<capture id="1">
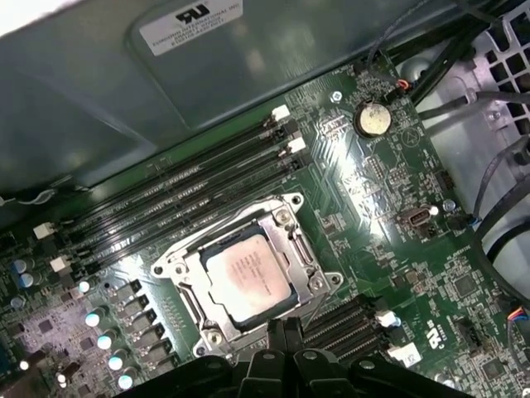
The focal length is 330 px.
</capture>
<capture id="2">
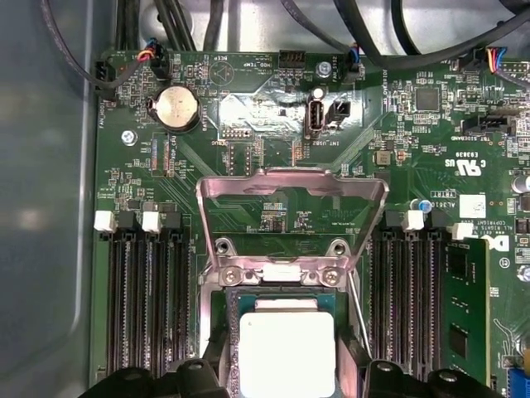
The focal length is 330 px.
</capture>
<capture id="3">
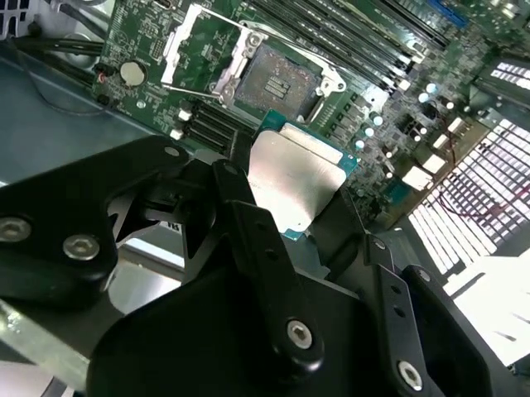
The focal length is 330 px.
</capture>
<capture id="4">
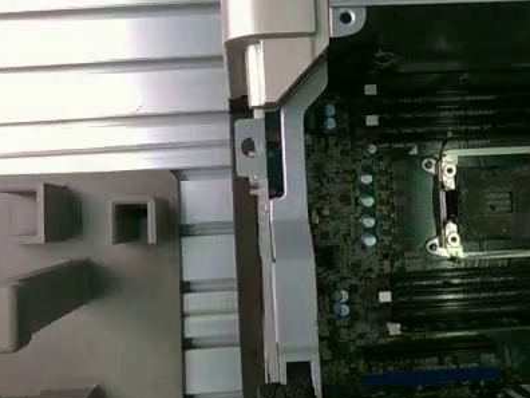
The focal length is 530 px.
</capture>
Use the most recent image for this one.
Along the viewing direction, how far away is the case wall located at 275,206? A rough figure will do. 22 centimetres
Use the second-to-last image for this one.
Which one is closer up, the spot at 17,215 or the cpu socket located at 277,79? the spot at 17,215
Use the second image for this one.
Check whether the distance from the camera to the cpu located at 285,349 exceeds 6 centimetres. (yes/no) yes
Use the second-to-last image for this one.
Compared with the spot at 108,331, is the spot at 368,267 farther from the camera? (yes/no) yes
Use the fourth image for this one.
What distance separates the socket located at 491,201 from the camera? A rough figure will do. 36 centimetres
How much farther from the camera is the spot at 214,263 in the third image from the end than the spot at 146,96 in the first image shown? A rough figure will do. 3 centimetres
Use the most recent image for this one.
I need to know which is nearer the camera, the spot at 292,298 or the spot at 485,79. the spot at 292,298
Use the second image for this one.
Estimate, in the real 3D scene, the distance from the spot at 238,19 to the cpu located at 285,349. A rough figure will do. 17 centimetres
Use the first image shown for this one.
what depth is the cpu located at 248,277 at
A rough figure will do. 20 centimetres
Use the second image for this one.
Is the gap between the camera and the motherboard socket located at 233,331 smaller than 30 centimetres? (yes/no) yes
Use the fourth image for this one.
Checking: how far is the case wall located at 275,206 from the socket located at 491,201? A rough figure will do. 21 centimetres
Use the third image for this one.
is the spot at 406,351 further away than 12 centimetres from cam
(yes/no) no
